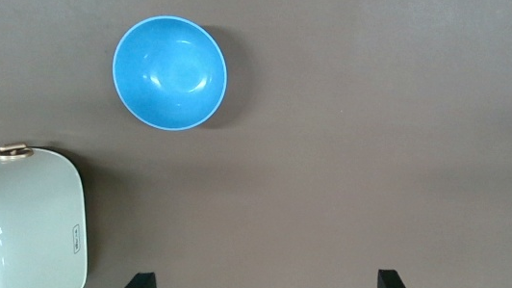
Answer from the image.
The blue bowl at <168, 69> stays put; if you carried the white toaster there, would you move it right or left across the image?
Right.
Would going 50 cm forward take the gripper's fingertips beyond the white toaster? True or false?
True.
